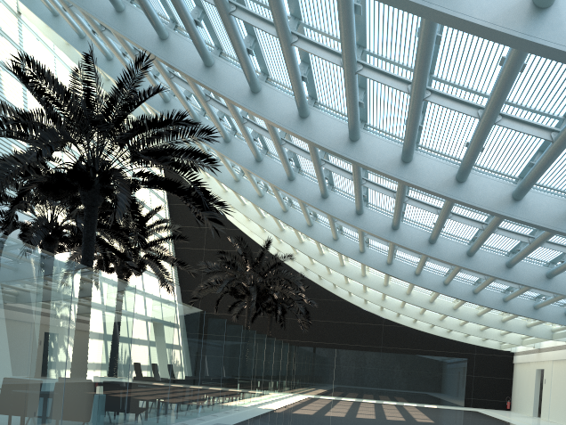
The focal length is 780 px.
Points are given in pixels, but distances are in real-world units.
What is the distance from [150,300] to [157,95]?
7805 millimetres

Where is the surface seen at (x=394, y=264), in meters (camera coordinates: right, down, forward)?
(3.59, 1.67, 25.19)

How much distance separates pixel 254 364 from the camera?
27511 mm

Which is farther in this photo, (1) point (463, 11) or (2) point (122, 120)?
(2) point (122, 120)

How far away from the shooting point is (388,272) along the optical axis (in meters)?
25.2

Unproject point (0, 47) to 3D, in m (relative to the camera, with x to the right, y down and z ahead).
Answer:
(-9.12, -5.21, 26.18)

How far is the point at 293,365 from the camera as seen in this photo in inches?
1613

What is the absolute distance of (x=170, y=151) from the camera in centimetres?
1514

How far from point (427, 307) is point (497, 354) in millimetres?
13596

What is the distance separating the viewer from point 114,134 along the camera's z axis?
15.3 m

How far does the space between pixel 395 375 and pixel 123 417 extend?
30255 millimetres

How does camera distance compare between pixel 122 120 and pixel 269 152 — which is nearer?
pixel 122 120

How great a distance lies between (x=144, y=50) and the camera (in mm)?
14431

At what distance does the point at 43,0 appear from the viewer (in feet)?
67.6

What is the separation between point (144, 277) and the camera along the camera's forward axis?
3790 cm

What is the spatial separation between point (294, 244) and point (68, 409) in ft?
71.1

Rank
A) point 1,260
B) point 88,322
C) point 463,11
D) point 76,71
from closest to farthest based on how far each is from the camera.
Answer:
point 463,11, point 1,260, point 88,322, point 76,71

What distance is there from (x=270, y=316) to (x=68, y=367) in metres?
30.6

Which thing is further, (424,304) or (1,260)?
(424,304)

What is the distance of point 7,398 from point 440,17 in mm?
6158

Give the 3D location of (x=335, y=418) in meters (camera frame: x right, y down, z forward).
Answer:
(1.67, 6.36, 23.58)

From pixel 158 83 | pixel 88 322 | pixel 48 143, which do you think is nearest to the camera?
pixel 88 322

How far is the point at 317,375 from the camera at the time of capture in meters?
41.8
